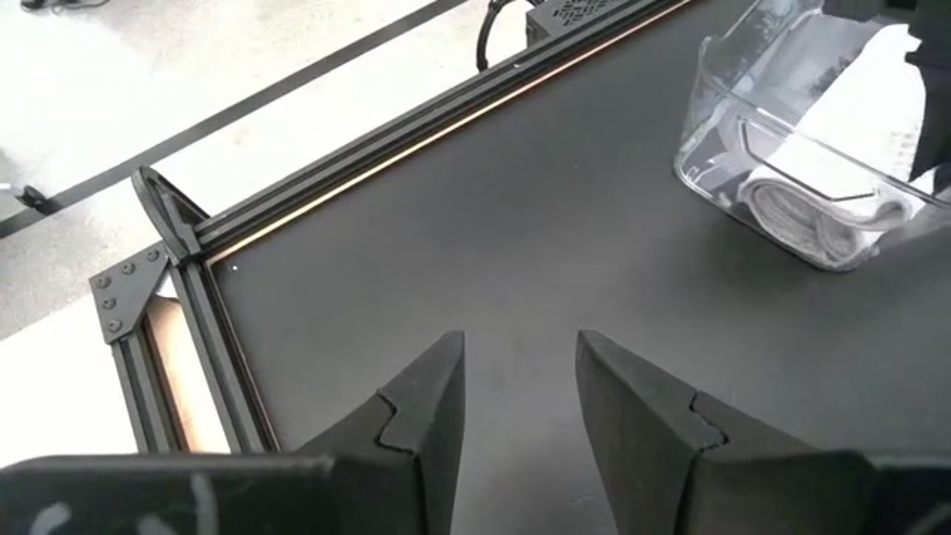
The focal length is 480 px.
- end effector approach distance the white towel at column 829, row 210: 188 millimeters
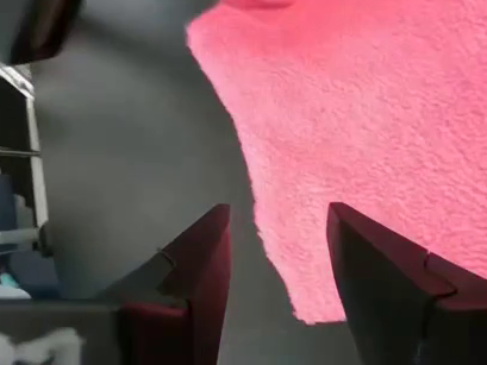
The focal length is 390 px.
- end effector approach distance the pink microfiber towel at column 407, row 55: 68 millimeters
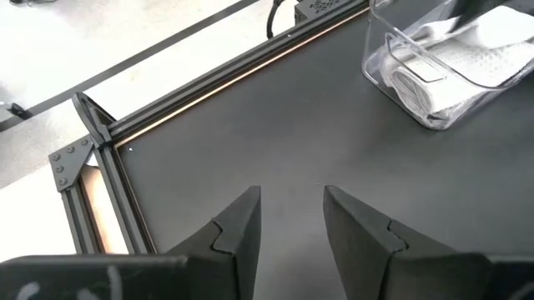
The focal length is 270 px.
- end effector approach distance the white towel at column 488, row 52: 251 millimeters
